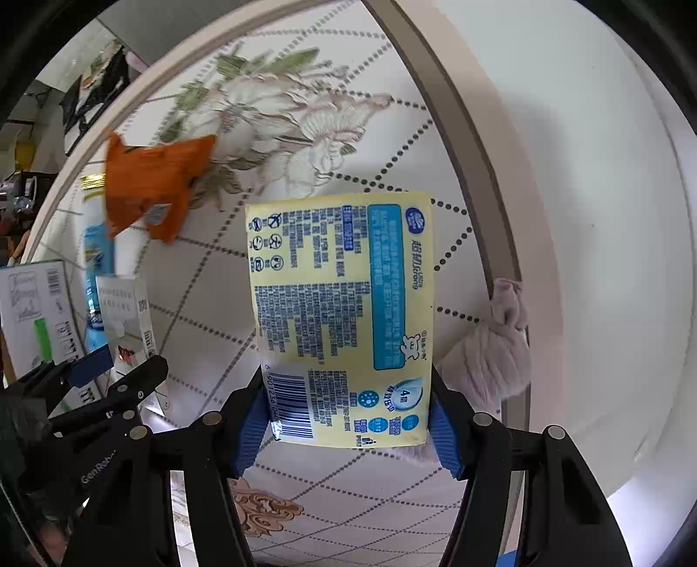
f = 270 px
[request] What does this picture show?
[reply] It shows a gripper at a pale yellow printed pack over a patterned tabletop with several small items around it.
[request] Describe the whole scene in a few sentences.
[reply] A black gripper with blue pads is at a pale yellow pack with blue printing, above a surface with a floral and dotted diamond pattern. An orange crumpled packet, a blue tube-like item and some boxes are on the left, and a bunched pale pink cloth is on the right. A smooth white surface fills the far right.
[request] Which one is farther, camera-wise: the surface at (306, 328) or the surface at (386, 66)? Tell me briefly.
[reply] Probably the surface at (386, 66).
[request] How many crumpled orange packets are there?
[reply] One
